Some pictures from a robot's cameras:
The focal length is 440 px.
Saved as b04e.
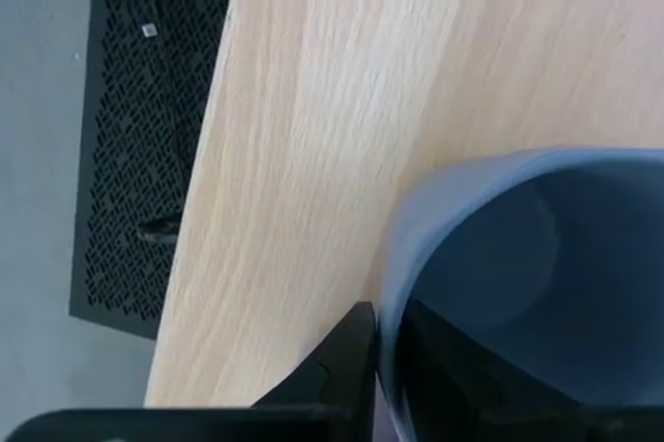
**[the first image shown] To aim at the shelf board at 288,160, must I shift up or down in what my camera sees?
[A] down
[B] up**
[B] up

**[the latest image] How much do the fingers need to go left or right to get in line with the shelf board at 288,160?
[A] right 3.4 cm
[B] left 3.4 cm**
[B] left 3.4 cm

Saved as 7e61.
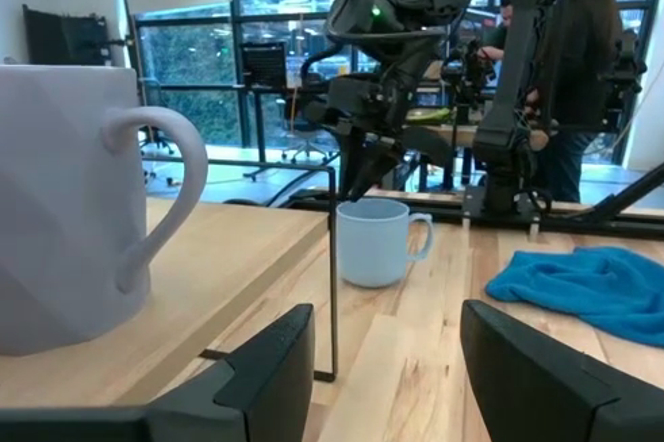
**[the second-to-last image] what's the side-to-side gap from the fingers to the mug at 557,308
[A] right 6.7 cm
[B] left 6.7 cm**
[A] right 6.7 cm

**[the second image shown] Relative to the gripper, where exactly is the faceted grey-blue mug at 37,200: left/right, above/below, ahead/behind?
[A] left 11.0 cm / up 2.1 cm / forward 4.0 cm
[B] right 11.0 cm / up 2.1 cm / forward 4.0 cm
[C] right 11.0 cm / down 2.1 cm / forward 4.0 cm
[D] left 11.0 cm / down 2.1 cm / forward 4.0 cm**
[A] left 11.0 cm / up 2.1 cm / forward 4.0 cm

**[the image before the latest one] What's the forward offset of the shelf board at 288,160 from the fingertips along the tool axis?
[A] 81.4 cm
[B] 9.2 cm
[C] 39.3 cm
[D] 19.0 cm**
[B] 9.2 cm

